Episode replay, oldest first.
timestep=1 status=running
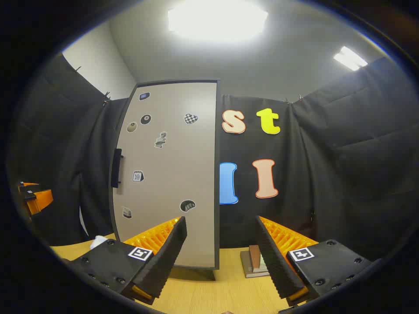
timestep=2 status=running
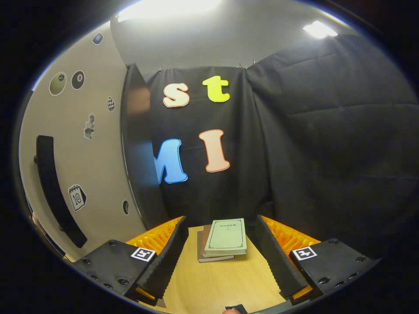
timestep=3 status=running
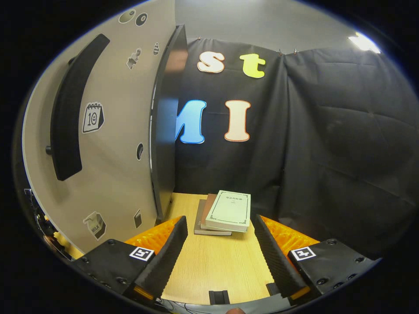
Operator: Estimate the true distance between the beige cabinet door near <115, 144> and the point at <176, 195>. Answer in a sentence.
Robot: distance from the beige cabinet door near <115, 144> to the point at <176, 195> is roughly 638 mm
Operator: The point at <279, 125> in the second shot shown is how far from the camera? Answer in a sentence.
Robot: The camera sees the point at <279, 125> in the second shot shown at a depth of 729 mm.
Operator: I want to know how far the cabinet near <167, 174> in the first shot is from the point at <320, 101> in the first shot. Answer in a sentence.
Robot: Going straight from the cabinet near <167, 174> in the first shot to the point at <320, 101> in the first shot covers 1044 mm.
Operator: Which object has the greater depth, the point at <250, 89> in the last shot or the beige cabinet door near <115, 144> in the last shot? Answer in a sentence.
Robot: Depth comparison of the point at <250, 89> in the last shot and the beige cabinet door near <115, 144> in the last shot: the farther is the point at <250, 89> in the last shot.
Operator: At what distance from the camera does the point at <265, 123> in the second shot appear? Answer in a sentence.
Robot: The z-distance from the camera to the point at <265, 123> in the second shot is 773 mm.
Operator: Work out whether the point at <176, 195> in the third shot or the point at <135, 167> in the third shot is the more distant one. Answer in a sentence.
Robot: From the camera's viewpoint, the farther of the point at <176, 195> in the third shot and the point at <135, 167> in the third shot is the point at <176, 195> in the third shot.
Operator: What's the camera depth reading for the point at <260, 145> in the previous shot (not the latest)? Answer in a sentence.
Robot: The point at <260, 145> in the previous shot (not the latest) appears at a camera distance of 814 mm.
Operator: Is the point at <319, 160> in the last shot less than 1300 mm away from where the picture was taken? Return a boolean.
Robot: True
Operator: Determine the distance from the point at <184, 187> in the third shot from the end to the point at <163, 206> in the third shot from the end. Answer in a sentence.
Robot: Taking depth into account, the point at <184, 187> in the third shot from the end and the point at <163, 206> in the third shot from the end are 96 mm apart.
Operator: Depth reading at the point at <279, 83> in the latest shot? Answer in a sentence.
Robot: The depth of the point at <279, 83> in the latest shot is 715 mm.
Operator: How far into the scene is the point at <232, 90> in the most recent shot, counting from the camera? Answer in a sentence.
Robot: The point at <232, 90> in the most recent shot has a depth from the camera of 765 mm.
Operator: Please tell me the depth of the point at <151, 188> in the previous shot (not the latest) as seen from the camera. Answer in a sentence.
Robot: The distance between the lens and the point at <151, 188> in the previous shot (not the latest) is 504 mm.
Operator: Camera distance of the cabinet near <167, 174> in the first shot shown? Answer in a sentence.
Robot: The cabinet near <167, 174> in the first shot shown sits 410 mm from the camera.
